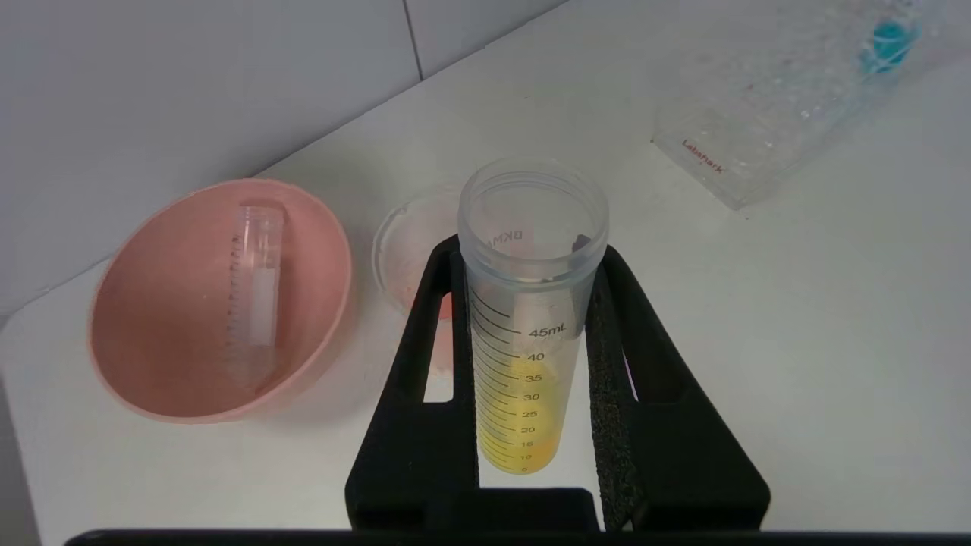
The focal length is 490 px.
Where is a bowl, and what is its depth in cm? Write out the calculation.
Position in the image: (152, 380)
Opposite edges: (122, 399), (320, 202)
Apparent span = sqrt((320 - 122)**2 + (399 - 202)**2) = 279 px
True span ~ 14.8 cm
Depth = focal length * true span / apparent span = 490 * 14.8 / 279 = 26.0 cm
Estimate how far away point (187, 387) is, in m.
0.29
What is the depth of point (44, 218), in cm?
32.4
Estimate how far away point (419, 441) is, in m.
0.07
